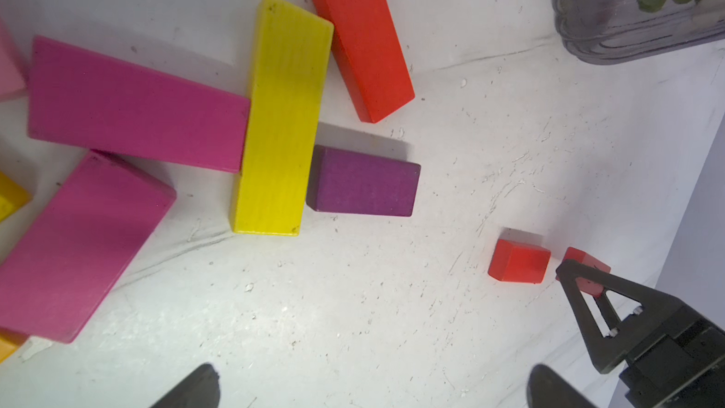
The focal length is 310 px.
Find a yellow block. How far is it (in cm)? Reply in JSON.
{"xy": [284, 116], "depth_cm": 13.0}
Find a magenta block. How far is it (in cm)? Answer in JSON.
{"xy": [138, 103], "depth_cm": 10.3}
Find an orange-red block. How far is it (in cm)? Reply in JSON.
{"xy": [362, 40], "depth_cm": 14.0}
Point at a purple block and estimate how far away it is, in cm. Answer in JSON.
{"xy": [365, 183], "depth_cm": 15.7}
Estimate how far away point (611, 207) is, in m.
0.343
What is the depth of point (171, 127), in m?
0.110
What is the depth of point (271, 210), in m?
0.136
